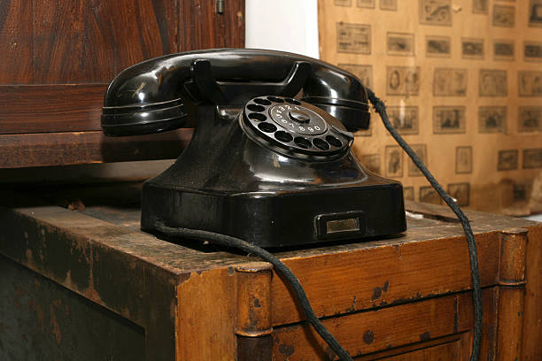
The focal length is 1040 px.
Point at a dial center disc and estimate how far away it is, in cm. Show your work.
Position in the image: (298, 119)
Edge pixels: (269, 111), (327, 128)
Apparent size = √((327 - 269)² + (128 - 111)²) = 60 px
Real size ≈ 5.2 cm
Depth = focal length × real size / apparent size = 1040 × 5.2 / 60 = 90.1 cm
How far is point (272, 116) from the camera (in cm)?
87.8
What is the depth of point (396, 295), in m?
0.857
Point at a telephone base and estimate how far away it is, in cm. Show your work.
Position in the image: (282, 212)
Edge pixels: (143, 212), (404, 212)
Apparent size = 404 - 143 = 261 px
Real size ≈ 21.0 cm
Depth = focal length × real size / apparent size = 1040 × 21.0 / 261 = 83.7 cm
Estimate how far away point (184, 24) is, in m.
1.090
